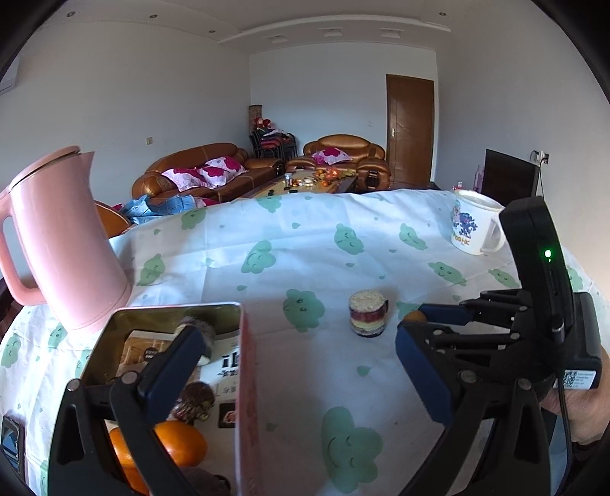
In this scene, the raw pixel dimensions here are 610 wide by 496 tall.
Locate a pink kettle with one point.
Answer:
(65, 240)

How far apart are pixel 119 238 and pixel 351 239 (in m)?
0.411

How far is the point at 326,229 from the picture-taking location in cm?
38.0

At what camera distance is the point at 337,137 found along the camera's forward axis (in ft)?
11.299

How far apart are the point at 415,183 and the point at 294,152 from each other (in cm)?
231.1

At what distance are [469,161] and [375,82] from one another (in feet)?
7.130

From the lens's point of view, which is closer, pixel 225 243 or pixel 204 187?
pixel 225 243

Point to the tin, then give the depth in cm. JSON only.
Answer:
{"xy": [248, 382], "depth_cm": 14.6}

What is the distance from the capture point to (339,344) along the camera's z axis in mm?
207

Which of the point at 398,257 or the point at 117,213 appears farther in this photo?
the point at 117,213

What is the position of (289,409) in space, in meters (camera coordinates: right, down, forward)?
(-0.007, 0.115, 0.154)

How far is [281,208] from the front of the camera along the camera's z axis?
1.244ft

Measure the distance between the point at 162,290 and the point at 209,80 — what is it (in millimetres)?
3898

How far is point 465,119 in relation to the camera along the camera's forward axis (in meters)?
2.062

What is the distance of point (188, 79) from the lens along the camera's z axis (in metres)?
2.262

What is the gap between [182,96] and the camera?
2300 mm

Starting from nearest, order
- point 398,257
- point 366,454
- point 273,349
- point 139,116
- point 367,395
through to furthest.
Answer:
point 366,454, point 367,395, point 273,349, point 398,257, point 139,116

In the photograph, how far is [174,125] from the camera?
2.344 m

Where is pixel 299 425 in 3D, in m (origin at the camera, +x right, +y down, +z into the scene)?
(0.001, 0.122, 0.142)
